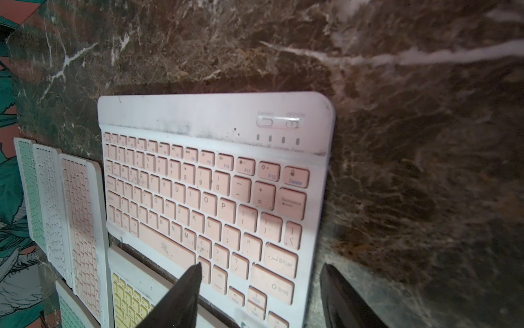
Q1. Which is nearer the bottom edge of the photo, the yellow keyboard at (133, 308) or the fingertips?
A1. the yellow keyboard at (133, 308)

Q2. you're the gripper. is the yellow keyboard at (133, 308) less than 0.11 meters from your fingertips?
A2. no

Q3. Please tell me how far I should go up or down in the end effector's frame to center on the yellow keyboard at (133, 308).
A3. down 0.163 meters

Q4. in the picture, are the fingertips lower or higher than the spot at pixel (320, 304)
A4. higher

